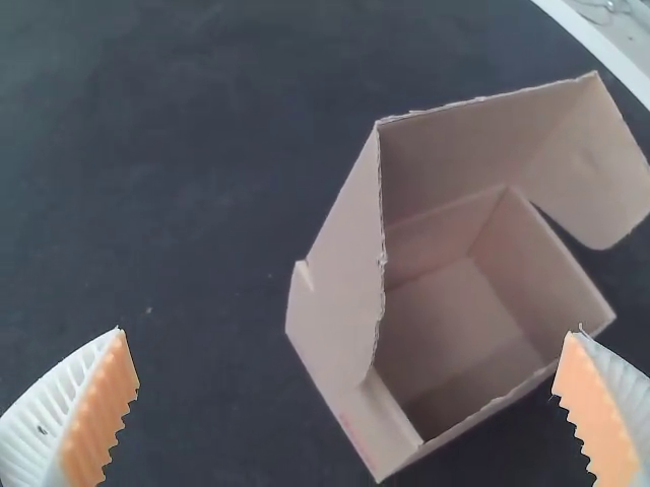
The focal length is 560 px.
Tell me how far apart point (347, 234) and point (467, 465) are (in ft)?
0.66

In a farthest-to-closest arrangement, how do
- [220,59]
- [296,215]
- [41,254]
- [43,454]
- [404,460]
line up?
[220,59]
[296,215]
[41,254]
[404,460]
[43,454]

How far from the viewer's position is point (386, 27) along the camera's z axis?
654 mm

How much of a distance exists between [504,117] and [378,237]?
112 millimetres

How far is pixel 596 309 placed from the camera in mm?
347

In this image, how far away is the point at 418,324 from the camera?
41.2 cm

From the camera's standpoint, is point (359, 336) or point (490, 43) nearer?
point (359, 336)

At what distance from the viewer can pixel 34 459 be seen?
78mm

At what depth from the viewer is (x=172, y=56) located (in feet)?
1.79

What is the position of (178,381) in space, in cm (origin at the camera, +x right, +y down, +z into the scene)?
(-11.4, 8.5, 34.9)

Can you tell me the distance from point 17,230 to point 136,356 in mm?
161

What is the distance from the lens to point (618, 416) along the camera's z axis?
0.303 feet

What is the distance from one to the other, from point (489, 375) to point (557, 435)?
7.4cm

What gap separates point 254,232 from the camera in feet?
1.42

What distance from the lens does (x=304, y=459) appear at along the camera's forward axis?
1.103 ft

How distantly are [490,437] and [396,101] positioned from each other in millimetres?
351

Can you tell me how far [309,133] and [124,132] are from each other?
175 mm

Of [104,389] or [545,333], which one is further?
[545,333]

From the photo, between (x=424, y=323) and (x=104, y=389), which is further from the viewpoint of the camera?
(x=424, y=323)

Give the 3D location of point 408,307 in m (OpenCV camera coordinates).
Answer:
(0.044, 0.041, 0.419)

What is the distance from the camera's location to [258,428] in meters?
0.34

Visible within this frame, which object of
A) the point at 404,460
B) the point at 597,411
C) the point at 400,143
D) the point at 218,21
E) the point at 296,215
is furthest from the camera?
the point at 218,21

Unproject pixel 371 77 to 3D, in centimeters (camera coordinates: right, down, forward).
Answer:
(2.3, -19.0, 58.1)
